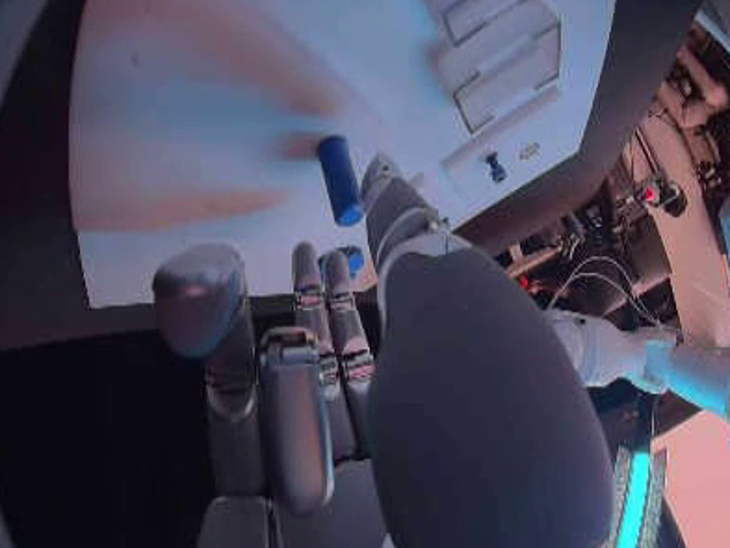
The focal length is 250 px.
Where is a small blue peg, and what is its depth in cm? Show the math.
Position in the image: (340, 179)
Edges: (328, 136), (352, 226)
Apparent size = √((352 - 328)² + (226 - 136)²) = 93 px
Real size ≈ 4.5 cm
Distance = focal length × real size / apparent size = 250 × 4.5 / 93 = 12.1 cm
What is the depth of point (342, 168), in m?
0.115
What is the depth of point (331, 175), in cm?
11.5
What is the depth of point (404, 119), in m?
0.140
